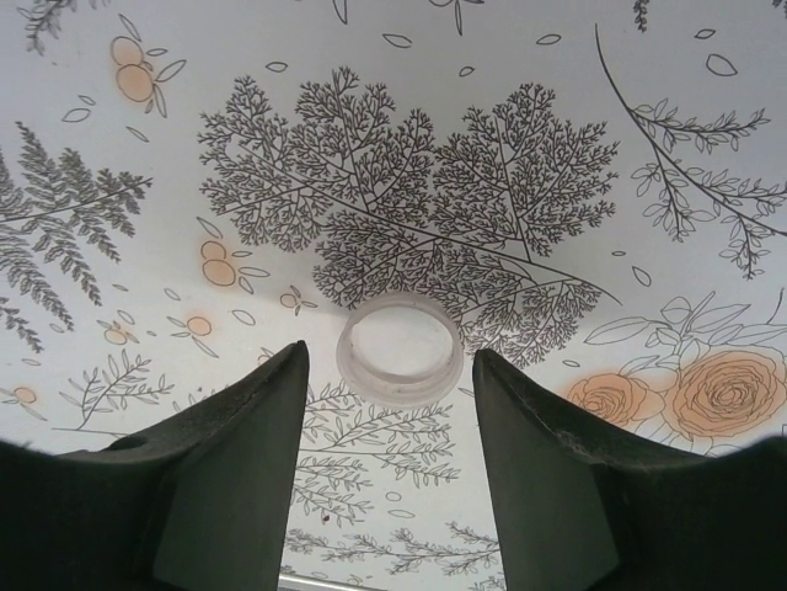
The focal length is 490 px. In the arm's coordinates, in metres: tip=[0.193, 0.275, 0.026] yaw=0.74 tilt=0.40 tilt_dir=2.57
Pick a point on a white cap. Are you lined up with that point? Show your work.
White cap: at (401, 345)
Spot straight below the gripper: (396, 326)
Gap right in the picture ≈ 0.002 m
Gap up in the picture ≈ -0.007 m
Picture right, in the arm's axes = (cos(yaw), sin(yaw)) = (cos(0.74), sin(0.74)) = (0.738, 0.674)
Picture up, in the arm's axes = (-sin(yaw), cos(yaw)) = (-0.674, 0.738)
Move = gap right × picture right + gap up × picture up = 0.002 × (0.738, 0.674) + (-0.007) × (-0.674, 0.738) = (0.006, -0.004) m
Goal = tip + move = (0.193, 0.275) + (0.006, -0.004) = (0.199, 0.271) m
Distance to move = √(0.006² + (-0.004)²) = 0.007 m
Lined up (within 0.02 m)? 0.007 < 0.02, so yes
